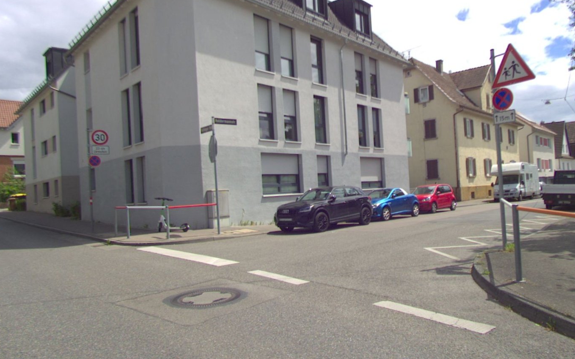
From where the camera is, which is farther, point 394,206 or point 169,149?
point 394,206

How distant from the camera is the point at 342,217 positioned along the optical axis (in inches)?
573

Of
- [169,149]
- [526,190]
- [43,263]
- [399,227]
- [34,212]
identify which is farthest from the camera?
[34,212]

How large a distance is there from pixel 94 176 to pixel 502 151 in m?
35.8

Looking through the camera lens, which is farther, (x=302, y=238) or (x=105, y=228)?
(x=105, y=228)

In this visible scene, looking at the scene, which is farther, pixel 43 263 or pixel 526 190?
pixel 526 190

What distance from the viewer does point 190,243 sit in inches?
499

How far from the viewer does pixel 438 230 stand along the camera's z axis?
40.7 feet

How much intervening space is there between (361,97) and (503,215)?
9875mm

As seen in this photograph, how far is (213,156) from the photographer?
14.1m

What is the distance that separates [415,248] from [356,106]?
14.7 meters

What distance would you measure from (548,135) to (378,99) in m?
42.9

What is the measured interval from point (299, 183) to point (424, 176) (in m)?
18.5

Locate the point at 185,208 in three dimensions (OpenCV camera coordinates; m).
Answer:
(-3.54, 1.00, 15.37)

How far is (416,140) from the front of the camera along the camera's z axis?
114 ft

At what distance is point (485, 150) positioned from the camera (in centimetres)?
3670

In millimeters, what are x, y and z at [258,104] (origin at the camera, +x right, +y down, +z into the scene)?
(-1152, -3072, 17926)

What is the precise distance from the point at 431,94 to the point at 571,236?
26725mm

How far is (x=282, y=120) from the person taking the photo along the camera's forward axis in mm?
18527

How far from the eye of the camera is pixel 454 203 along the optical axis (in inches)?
875

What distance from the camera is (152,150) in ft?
52.4

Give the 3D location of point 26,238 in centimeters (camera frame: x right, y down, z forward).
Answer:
(-1010, 226, 1753)

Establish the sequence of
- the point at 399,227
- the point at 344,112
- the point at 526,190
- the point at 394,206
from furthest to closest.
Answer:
the point at 526,190 → the point at 344,112 → the point at 394,206 → the point at 399,227
